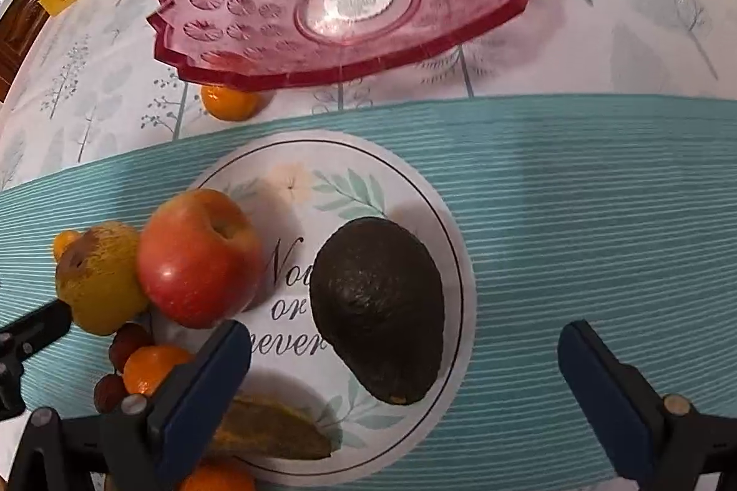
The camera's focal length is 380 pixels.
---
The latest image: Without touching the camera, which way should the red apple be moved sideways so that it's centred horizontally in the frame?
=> right
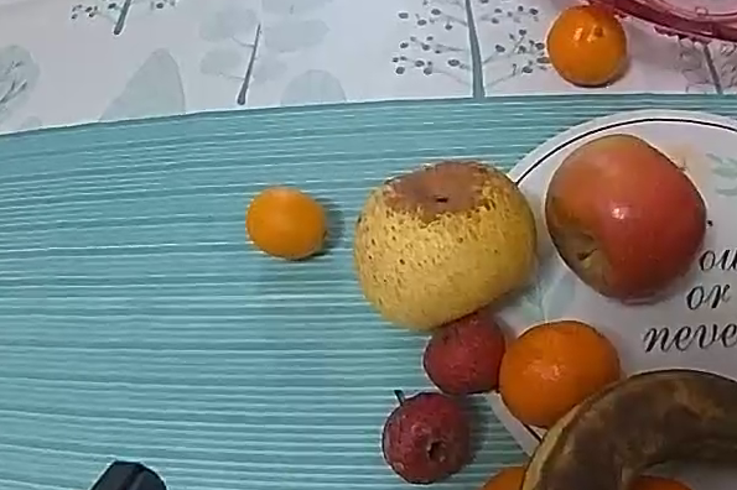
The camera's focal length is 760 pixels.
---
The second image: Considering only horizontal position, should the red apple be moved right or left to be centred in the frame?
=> left
